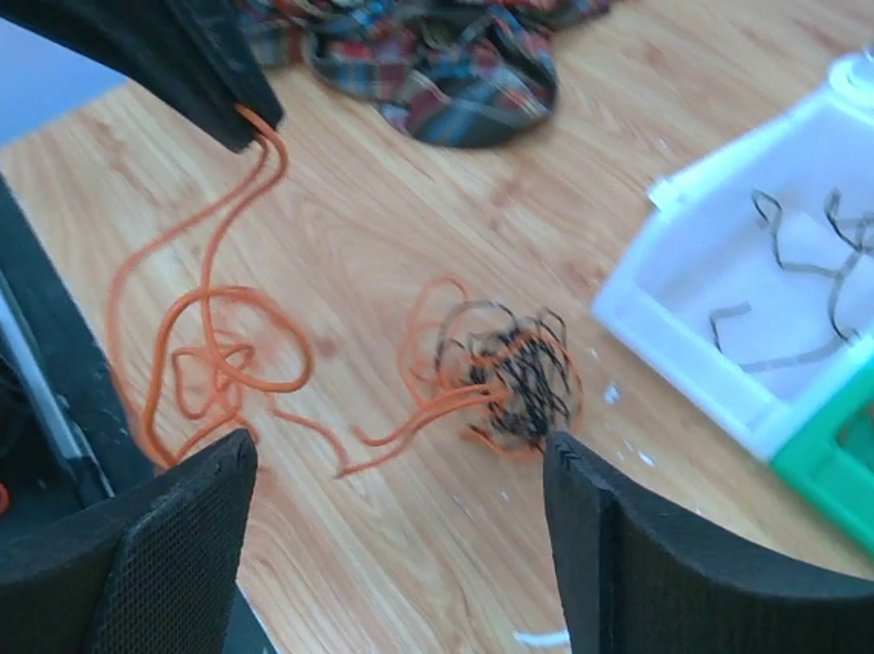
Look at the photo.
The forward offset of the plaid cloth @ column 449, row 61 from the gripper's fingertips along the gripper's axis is 40.8 cm.
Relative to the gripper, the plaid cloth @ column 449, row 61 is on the right.
